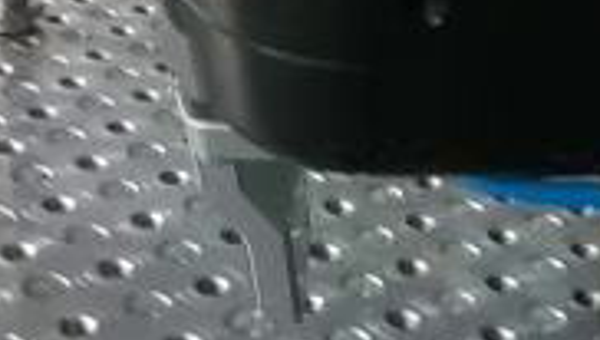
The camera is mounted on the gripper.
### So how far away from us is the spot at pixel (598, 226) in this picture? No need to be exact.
around 24 centimeters

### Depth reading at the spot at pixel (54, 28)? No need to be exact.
around 32 centimeters

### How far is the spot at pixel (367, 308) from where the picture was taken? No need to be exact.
around 21 centimeters

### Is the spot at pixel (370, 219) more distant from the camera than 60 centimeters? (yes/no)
no

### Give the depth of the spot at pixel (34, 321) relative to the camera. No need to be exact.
around 19 centimeters

